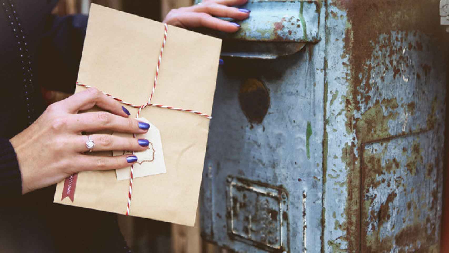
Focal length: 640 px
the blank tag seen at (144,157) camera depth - 31 in.
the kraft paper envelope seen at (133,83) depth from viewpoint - 31 in.
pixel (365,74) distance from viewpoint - 32 in.
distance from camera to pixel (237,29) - 34 in.
